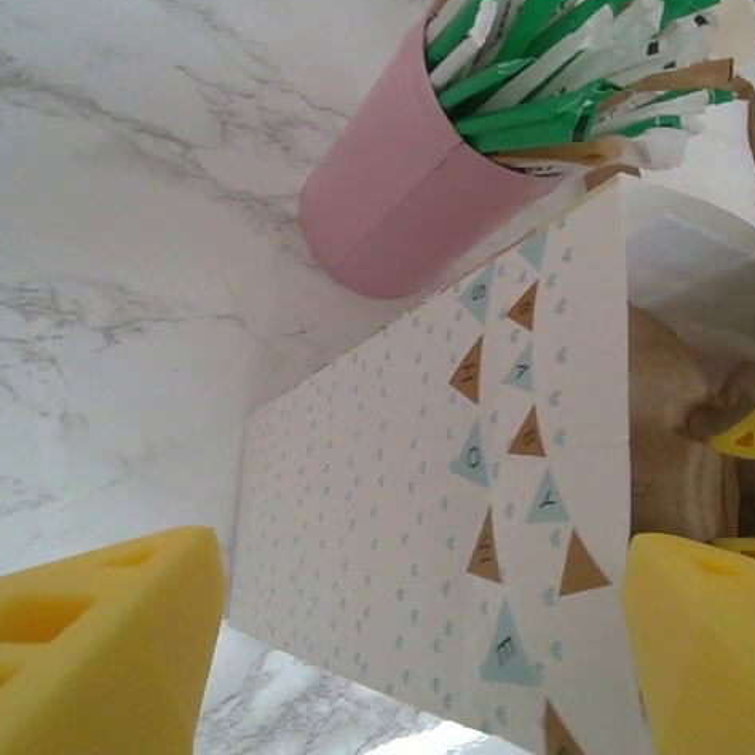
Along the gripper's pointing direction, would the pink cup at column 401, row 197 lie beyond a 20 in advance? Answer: No
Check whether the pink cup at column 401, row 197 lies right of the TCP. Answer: No
